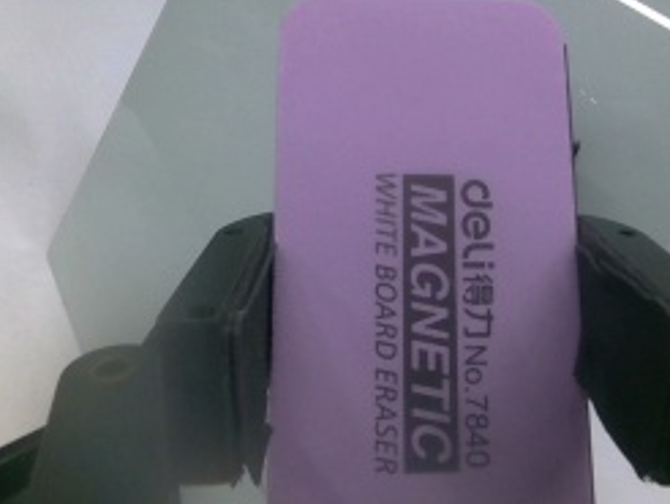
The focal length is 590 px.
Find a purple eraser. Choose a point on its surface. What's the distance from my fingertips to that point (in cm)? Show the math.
Where the fingertips would meet: pixel (416, 257), depth ≈ 11.2 cm
Purple eraser: pixel (431, 439), depth ≈ 7.8 cm
Ahead = object depth - fingertip depth = 7.8 - 11.2 = -3.4 cm
Right of the fingertips ≈ -0.1 cm
Down from the fingertips ≈ 2.2 cm
Distance = √(ahead² + right² + down²) = √((-3.4)² + (-0.1)² + 2.2²) = 4.1 cm
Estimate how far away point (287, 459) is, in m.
0.078
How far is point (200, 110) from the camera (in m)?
0.229
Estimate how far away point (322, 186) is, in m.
0.084
